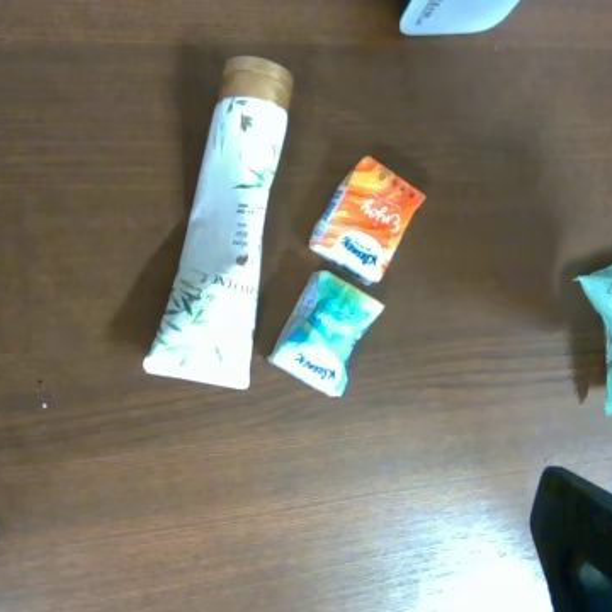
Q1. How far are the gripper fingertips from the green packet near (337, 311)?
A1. 28 centimeters

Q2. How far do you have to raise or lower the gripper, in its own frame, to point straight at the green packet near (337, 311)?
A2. down by 9 centimeters

